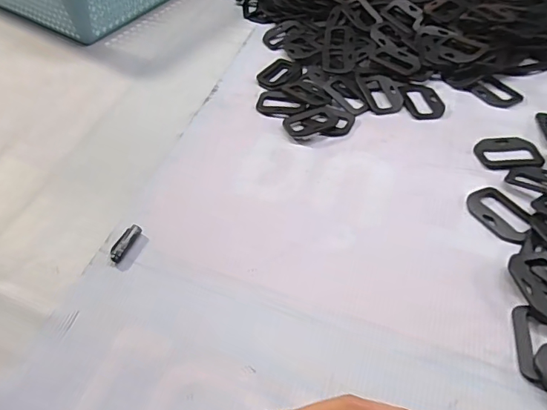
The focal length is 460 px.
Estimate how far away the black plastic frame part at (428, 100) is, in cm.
55.3
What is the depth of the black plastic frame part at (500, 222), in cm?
43.0
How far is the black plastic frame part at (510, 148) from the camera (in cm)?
48.3
